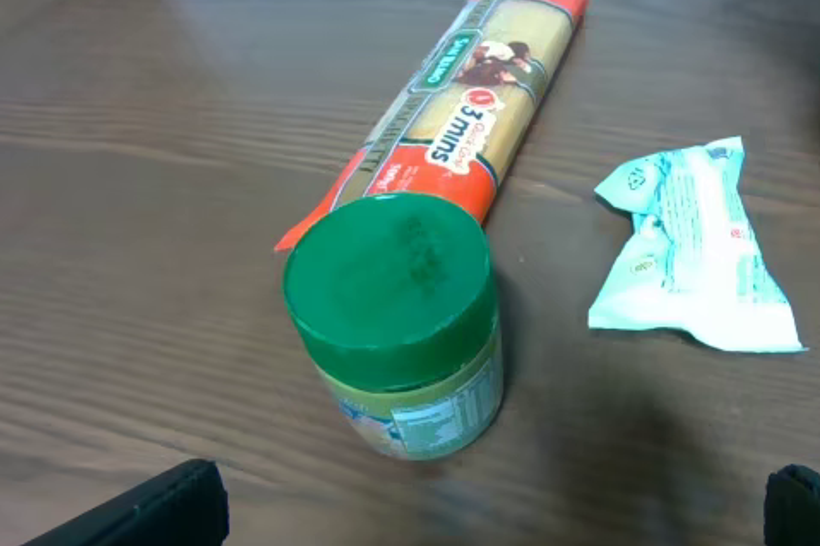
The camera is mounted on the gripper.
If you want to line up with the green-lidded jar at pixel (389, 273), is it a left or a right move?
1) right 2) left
2
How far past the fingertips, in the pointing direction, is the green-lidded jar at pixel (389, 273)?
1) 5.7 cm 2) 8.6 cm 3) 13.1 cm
2
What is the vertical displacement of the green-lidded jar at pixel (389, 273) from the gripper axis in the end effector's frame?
0.3 cm up.
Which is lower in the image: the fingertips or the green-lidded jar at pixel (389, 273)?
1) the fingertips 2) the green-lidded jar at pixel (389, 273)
1
